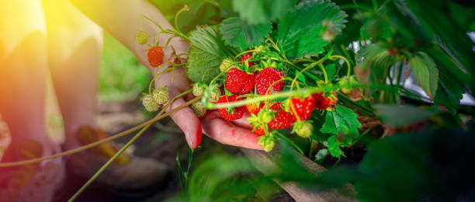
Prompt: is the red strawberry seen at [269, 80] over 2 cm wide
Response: yes

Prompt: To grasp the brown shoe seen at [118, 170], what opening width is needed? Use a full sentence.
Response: The real width of the brown shoe seen at [118, 170] is roughly 10.0 cm.

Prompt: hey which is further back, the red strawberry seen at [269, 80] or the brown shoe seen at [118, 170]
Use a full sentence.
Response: Of the red strawberry seen at [269, 80] and the brown shoe seen at [118, 170], the more remote from the camera is the brown shoe.

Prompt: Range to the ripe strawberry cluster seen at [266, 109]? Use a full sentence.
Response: The ripe strawberry cluster seen at [266, 109] has a depth from the camera of 30.9 cm.

